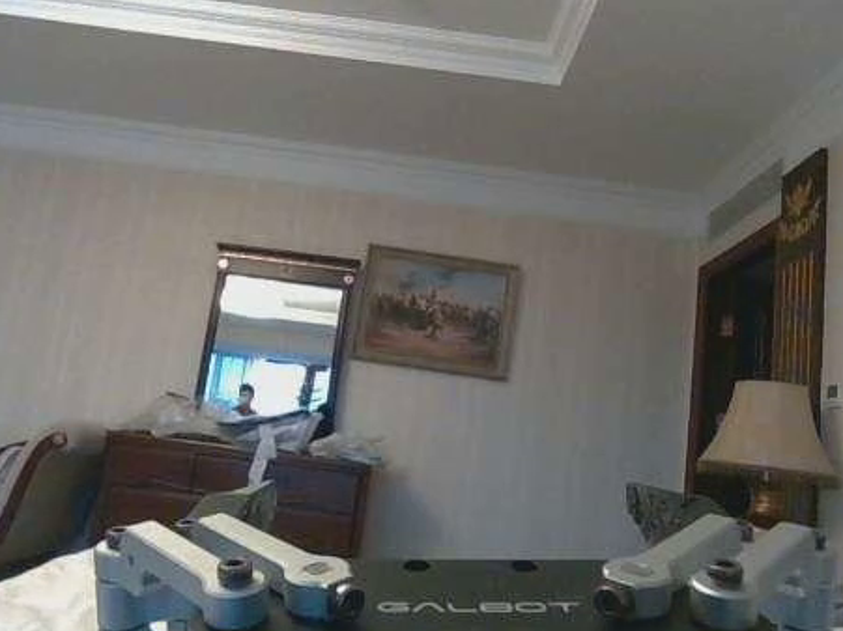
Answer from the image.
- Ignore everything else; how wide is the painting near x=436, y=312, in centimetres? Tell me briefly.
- The width across the painting near x=436, y=312 works out to 80.1 centimetres.
